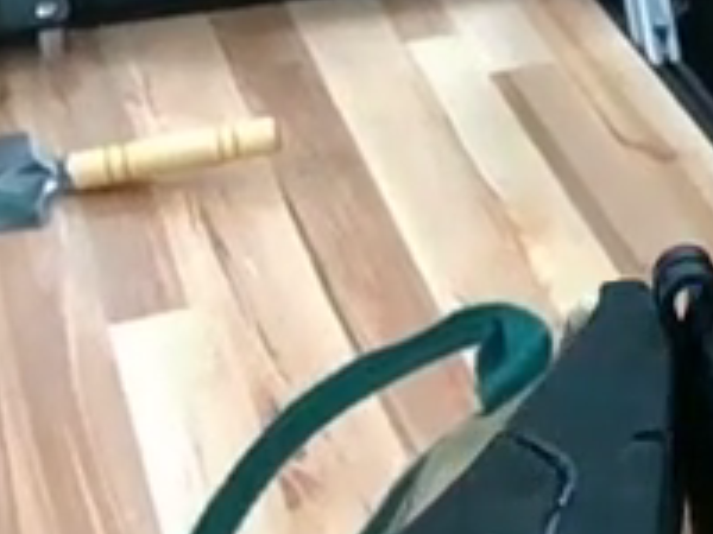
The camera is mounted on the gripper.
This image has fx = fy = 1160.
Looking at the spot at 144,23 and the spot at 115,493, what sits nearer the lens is the spot at 115,493.
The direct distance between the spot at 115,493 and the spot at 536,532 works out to 403 mm.
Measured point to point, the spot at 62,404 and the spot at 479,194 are 212 mm apart.
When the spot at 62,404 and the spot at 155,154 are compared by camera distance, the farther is the spot at 155,154.
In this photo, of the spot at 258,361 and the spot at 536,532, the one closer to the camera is the spot at 536,532.
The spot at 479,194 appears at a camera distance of 567 mm.
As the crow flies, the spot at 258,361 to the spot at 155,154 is 120 mm.
